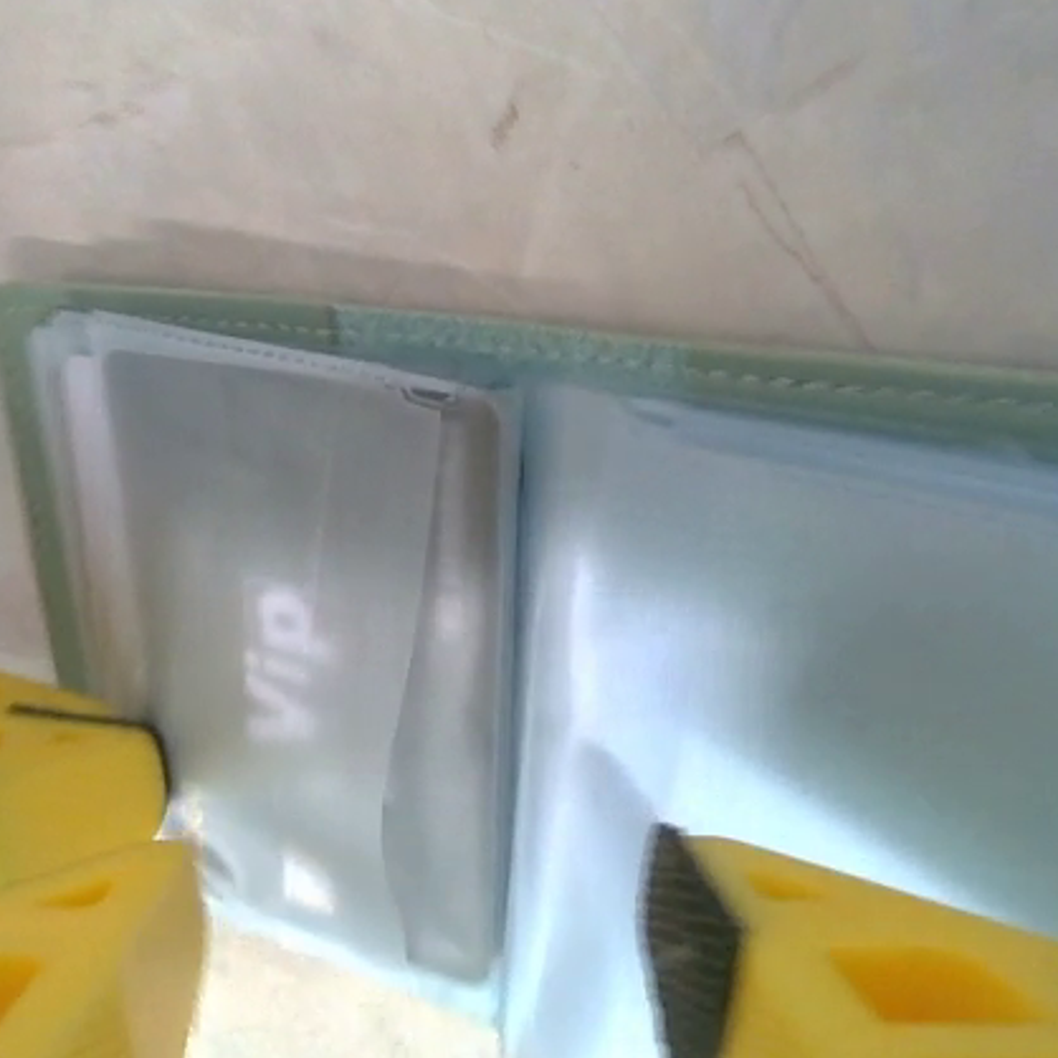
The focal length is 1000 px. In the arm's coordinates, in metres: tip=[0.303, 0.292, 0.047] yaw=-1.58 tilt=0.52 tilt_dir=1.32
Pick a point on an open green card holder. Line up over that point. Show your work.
Open green card holder: pixel (375, 337)
Spot straight below the gripper: (570, 713)
Offset right in the image ≈ -0.026 m
Offset up in the image ≈ 0.045 m
Image right, in the arm's axes = (cos(yaw), sin(yaw)) = (cos(-1.58), sin(-1.58)) = (-0.009, -1.000)
Image up, in the arm's axes = (-sin(yaw), cos(yaw)) = (1.000, -0.009)
Move = offset right × image right + offset up × image up = -0.026 × (-0.009, -1.000) + 0.045 × (1.000, -0.009) = (0.045, 0.026) m
Target = tip + move = (0.303, 0.292) + (0.045, 0.026) = (0.348, 0.318) m
Length of the move = √(0.045² + 0.026²) = 0.052 m
Lined up to begin with (within 0.02 m)? 0.052 ≥ 0.02, so no
